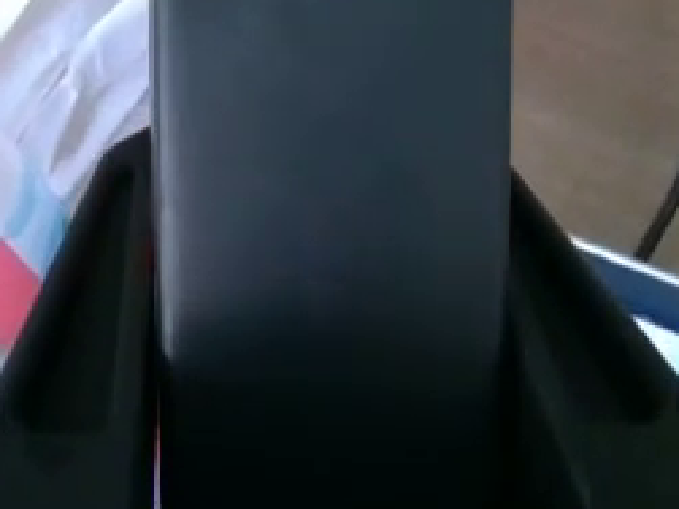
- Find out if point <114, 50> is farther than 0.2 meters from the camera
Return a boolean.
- True
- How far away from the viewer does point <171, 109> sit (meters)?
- 0.077 meters.
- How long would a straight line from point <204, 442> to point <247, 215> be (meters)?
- 0.022 meters.
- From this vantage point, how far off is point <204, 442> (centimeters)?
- 8.3 centimeters.
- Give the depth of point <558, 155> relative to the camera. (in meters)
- 0.342 meters.
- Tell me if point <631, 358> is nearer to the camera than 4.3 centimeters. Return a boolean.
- False
